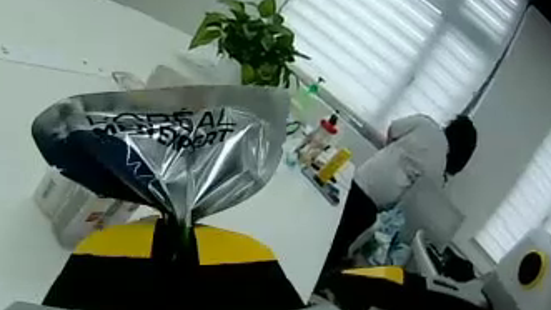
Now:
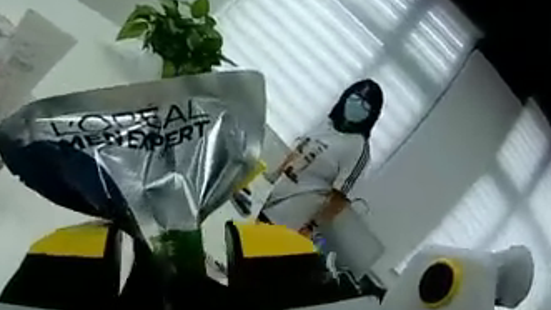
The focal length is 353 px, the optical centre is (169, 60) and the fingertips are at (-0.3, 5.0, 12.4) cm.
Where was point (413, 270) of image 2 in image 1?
[515, 256]
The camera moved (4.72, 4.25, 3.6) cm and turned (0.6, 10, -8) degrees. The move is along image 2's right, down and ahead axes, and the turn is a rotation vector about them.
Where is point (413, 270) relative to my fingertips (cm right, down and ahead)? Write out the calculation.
Same point in image 1: (515, 256)
Lens distortion: too large to triangulate
Depth ≈ 13.1 cm
Right of the camera ≈ 13.2 cm
Down from the camera ≈ 11.4 cm
From the fingertips = (right, down, depth) - fingertips = (13.2, 11.4, 13.1) - (-0.3, 5.0, 12.4) = (13.5, 6.4, 0.7) cm
Between the fingers? no
